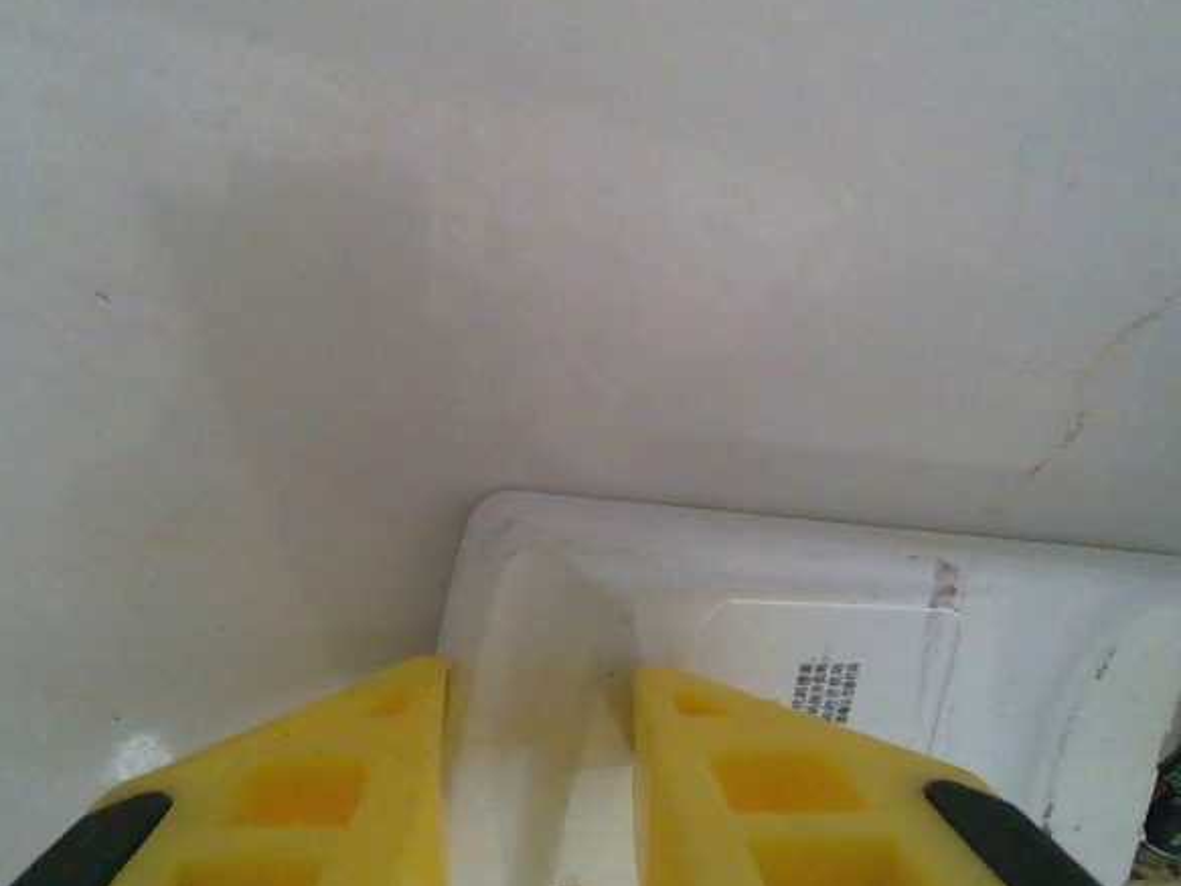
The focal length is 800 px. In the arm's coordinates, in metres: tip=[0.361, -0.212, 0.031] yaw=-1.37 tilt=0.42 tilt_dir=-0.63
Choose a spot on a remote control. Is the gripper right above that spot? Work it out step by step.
Remote control: at (835, 615)
Going straight down, the gripper lands at: (547, 705)
Offset right in the picture ≈ 0.036 m
Offset up in the picture ≈ 0.008 m
Picture right, in the arm's axes = (cos(yaw), sin(yaw)) = (cos(-1.37), sin(-1.37)) = (0.199, -0.980)
Picture up, in the arm's axes = (-sin(yaw), cos(yaw)) = (0.980, 0.199)
Move = offset right × picture right + offset up × picture up = 0.036 × (0.199, -0.980) + 0.008 × (0.980, 0.199) = (0.015, -0.034) m
Target = tip + move = (0.361, -0.212) + (0.015, -0.034) = (0.376, -0.246) m
Distance to move = √(0.015² + (-0.034)²) = 0.037 m
Lined up (within 0.02 m)? 0.037 ≥ 0.02, so no
